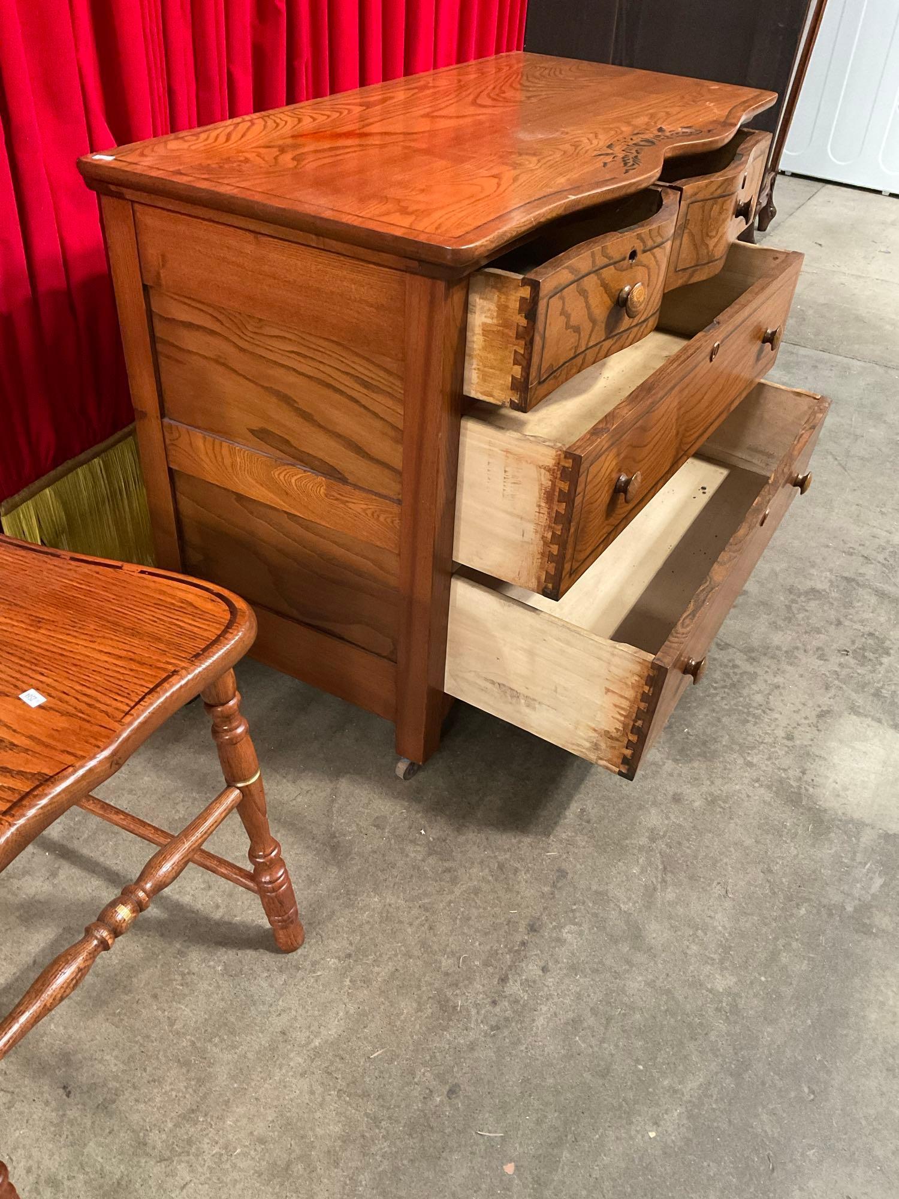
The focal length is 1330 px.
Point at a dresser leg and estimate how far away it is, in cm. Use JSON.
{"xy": [428, 501], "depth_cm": 174.6}
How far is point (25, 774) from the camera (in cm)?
134.9
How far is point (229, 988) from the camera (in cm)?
177.9
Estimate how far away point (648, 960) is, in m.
1.857
